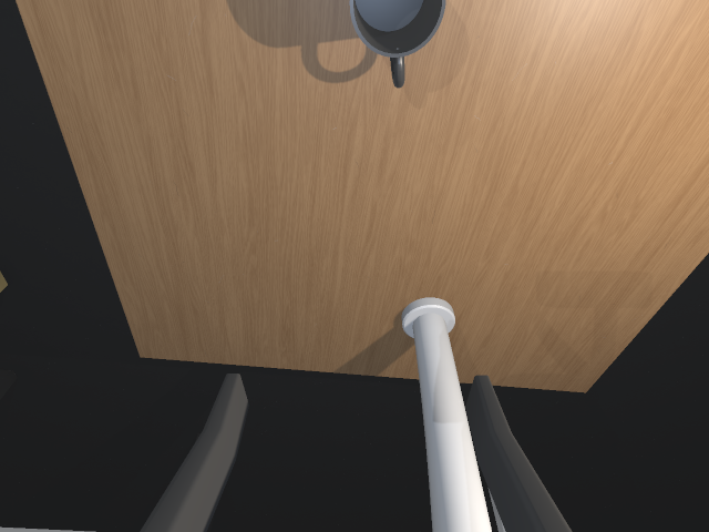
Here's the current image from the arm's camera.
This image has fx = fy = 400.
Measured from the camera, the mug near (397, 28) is 41.3 cm away.
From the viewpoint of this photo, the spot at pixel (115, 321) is 187.6 cm away.
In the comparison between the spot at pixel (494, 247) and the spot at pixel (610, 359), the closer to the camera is the spot at pixel (494, 247).
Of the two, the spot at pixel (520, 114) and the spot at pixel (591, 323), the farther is the spot at pixel (591, 323).
